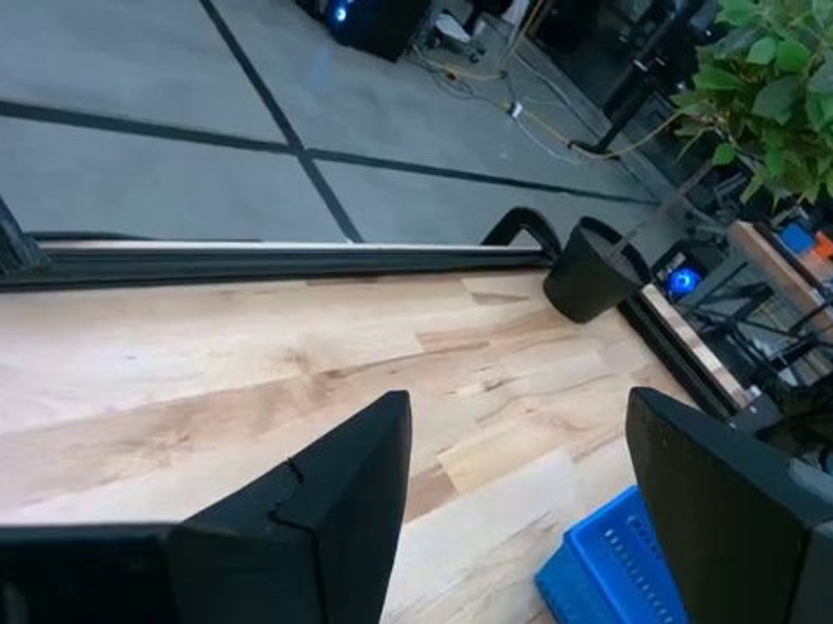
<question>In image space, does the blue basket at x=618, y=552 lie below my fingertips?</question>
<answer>yes</answer>
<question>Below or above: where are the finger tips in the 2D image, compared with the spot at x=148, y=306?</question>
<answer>below</answer>
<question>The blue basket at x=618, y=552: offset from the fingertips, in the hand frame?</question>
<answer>0.115 m right, 0.287 m down, 0.275 m forward</answer>
